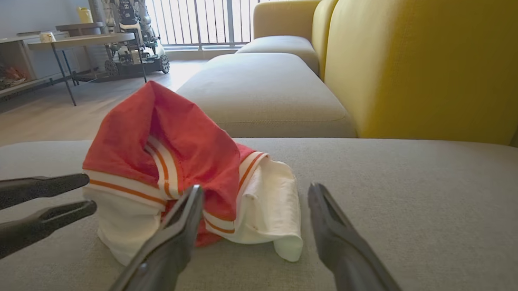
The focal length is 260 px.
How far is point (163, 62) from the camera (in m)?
2.943
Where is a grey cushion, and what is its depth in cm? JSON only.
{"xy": [467, 213], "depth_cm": 26.2}
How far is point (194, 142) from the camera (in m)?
0.231
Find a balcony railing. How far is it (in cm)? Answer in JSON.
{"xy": [200, 10], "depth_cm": 363.6}
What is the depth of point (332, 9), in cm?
150.5
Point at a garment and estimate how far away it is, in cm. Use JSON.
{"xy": [162, 150], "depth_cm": 23.5}
